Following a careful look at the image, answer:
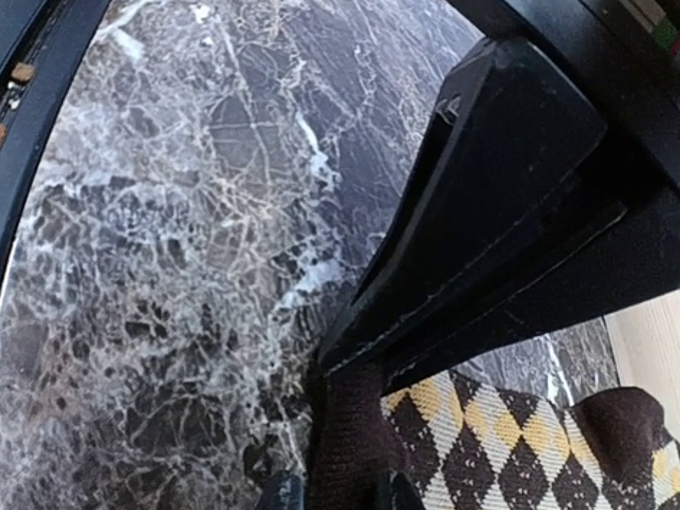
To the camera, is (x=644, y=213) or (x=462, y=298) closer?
(x=644, y=213)

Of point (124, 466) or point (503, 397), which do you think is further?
point (503, 397)

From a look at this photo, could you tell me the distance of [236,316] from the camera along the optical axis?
118mm

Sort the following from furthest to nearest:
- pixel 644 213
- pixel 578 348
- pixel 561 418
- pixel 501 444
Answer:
pixel 578 348 > pixel 561 418 > pixel 501 444 > pixel 644 213

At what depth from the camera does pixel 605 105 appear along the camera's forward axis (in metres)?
0.06

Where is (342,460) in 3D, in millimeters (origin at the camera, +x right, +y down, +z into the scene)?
(1, 45, 101)

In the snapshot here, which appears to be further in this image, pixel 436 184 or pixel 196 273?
pixel 196 273

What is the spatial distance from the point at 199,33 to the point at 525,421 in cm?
17.8

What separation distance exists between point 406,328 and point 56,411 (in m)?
0.07

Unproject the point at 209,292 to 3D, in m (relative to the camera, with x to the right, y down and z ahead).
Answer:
(-0.032, 0.009, 0.116)

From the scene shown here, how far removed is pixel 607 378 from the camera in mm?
238

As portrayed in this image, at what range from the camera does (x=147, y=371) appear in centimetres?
9.7

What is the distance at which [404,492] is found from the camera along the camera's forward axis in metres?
0.08

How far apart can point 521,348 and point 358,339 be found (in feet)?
0.39

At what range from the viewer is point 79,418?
0.08 meters

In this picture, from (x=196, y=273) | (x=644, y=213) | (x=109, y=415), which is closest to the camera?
(x=644, y=213)

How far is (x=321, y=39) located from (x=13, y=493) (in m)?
0.20

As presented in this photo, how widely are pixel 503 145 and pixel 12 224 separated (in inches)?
3.86

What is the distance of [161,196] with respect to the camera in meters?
0.12

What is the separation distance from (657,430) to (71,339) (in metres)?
0.22

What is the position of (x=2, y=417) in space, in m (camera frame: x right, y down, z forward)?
(-0.063, 0.031, 0.074)

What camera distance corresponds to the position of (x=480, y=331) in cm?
9.1

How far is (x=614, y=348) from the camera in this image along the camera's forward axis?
0.849 ft
